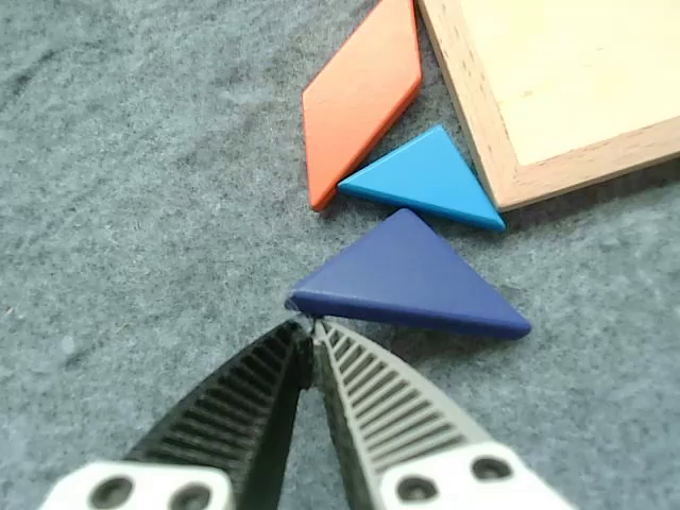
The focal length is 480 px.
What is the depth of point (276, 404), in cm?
9.9
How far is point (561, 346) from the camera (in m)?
0.13
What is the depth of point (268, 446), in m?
0.09
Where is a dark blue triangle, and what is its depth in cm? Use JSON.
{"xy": [400, 275], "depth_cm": 12.0}
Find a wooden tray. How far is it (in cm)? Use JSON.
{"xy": [565, 87], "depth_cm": 13.6}
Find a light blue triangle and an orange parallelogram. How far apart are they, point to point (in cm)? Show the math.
Light blue triangle: at (426, 175), depth ≈ 13.4 cm
Orange parallelogram: at (367, 85), depth ≈ 14.0 cm
Gap across the image ≈ 3.2 cm
Depth gap = 14.0 - 13.4 = 0.6 cm
Distance = √(gap across the image² + depth gap²) = √(3.2² + 0.6²) = 3.3 cm
